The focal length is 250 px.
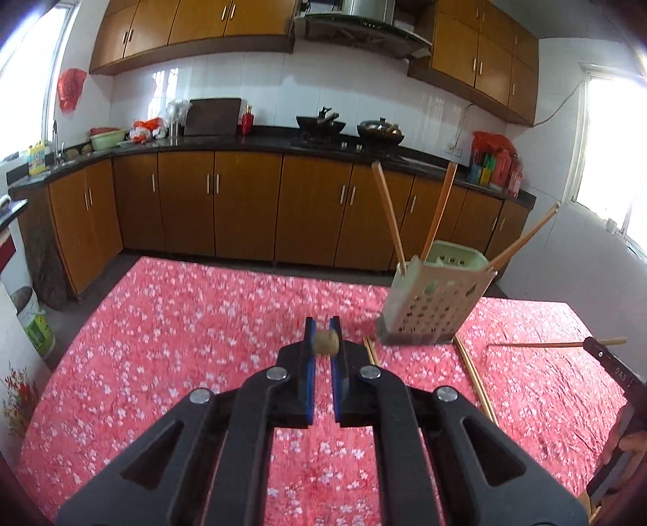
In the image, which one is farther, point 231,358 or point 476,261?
point 476,261

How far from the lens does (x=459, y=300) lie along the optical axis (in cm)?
29.6

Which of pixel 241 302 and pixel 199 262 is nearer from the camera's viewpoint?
pixel 241 302

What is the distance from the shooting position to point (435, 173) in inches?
51.89

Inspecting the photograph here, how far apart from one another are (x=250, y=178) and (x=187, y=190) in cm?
39.1

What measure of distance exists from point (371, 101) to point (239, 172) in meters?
1.122

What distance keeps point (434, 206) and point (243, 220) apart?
1.153 meters

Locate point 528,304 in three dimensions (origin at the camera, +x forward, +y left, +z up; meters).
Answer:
(0.491, -0.551, -0.109)

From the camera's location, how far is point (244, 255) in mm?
1489

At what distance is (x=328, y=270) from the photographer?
1622mm

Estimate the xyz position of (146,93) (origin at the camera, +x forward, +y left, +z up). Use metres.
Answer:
(1.264, 1.422, 1.381)

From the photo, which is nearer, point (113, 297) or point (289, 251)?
point (113, 297)

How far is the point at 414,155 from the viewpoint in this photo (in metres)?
1.758

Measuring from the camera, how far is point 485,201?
1.409 m

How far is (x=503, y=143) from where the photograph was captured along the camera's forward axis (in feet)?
4.955

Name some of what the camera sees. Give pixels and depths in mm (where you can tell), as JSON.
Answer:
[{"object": "perforated beige utensil holder", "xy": [433, 302], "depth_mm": 293}, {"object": "red floral tablecloth", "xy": [182, 344], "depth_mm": 270}, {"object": "bamboo chopstick", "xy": [326, 343]}]

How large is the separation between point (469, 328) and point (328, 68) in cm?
182.8

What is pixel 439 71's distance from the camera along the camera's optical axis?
43.83 inches
